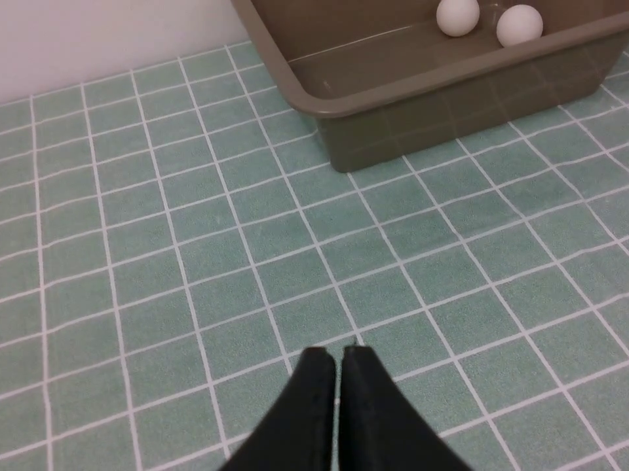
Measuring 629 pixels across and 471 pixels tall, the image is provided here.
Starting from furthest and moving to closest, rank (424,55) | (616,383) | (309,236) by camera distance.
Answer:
(424,55), (309,236), (616,383)

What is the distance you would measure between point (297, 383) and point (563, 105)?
19.08 inches

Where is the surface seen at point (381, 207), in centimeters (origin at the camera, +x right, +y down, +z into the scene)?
(4.9, -2.1, 43.8)

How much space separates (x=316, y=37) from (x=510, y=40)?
174mm

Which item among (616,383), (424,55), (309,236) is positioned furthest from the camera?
(424,55)

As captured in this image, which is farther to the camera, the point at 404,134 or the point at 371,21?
the point at 371,21

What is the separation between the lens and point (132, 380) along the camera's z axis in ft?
1.17

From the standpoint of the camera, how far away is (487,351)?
1.162ft

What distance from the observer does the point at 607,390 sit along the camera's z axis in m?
0.33

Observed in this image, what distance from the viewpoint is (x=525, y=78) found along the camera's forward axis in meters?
0.44

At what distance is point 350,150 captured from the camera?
1.428ft

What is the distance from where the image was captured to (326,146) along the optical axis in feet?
1.42

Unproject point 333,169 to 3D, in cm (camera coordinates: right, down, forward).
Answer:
(1.5, -5.3, 46.7)

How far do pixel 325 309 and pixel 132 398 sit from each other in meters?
0.13

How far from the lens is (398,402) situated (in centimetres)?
9.1

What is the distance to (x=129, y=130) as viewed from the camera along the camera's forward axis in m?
0.51

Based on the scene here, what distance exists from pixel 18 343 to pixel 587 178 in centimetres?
41.6

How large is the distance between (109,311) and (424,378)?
0.21 m

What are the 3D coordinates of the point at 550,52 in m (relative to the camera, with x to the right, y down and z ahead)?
(0.161, -0.126, 0.406)

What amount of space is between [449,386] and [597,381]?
0.08 meters

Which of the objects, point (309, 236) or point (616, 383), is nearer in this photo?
point (616, 383)

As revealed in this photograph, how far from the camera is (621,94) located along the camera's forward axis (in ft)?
1.69
